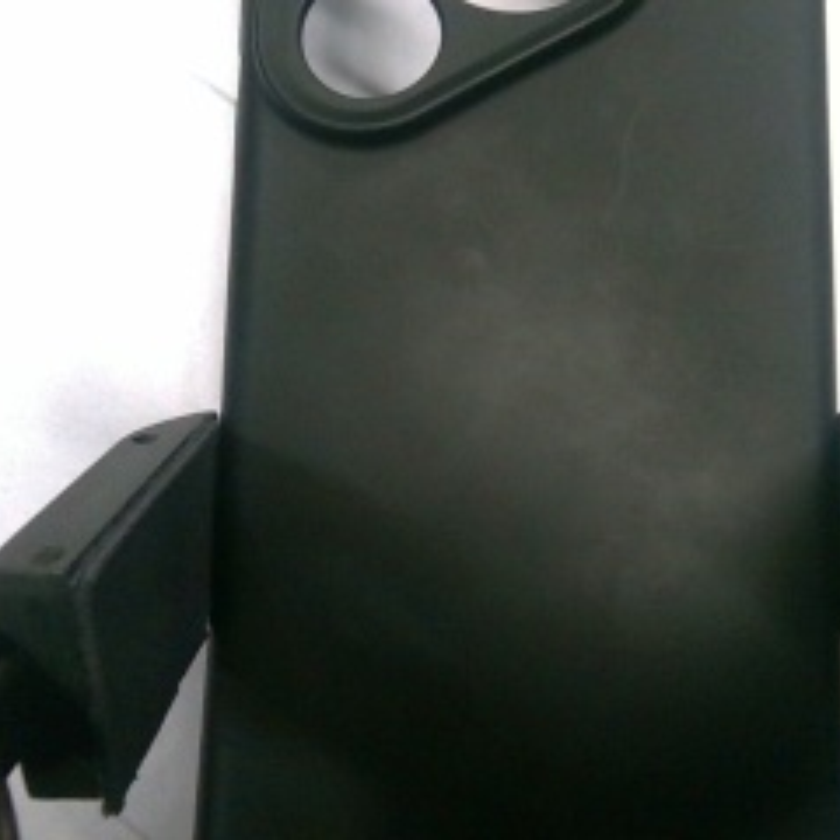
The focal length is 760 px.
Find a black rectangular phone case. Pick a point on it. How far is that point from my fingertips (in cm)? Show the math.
Where the fingertips would meet: at (510, 463), depth ≈ 11.2 cm
Black rectangular phone case: at (526, 656), depth ≈ 8.4 cm
Forward = object depth − fingertip depth = 8.4 − 11.2 = -2.8 cm
Right of the fingertips ≈ 0.0 cm
Down from the fingertips ≈ 2.0 cm
Straight-line distance = √(forward² + right² + down²) = √((-2.8)² + 0.0² + 2.0²) = 3.4 cm
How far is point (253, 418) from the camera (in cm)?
8.5
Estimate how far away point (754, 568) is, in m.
0.085
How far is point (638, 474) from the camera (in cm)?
8.5
